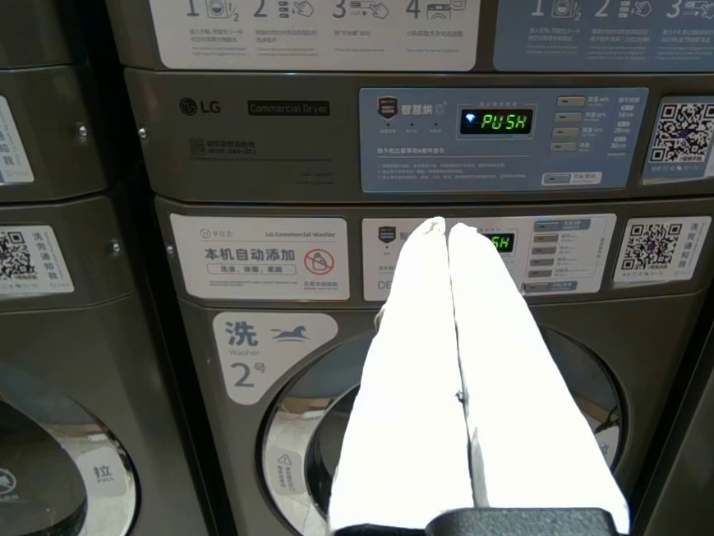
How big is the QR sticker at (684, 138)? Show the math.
Actual size ≈ 6.2 cm
Edge pixels: (684, 163), (686, 103)
Size in the image = √((686 - 684)² + (163 - 103)²) = 60 px
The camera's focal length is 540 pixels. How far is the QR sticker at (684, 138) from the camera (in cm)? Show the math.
Depth = focal length · actual size / size in the image = 540 · 6.2 / 60 = 55.8 cm
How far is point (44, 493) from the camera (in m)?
0.799
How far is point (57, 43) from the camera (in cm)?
50.2
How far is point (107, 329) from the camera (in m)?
0.654
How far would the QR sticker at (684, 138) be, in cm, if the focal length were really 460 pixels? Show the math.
Depth = focal length · actual size / size in the image = 460 · 6.2 / 60 = 47.5 cm
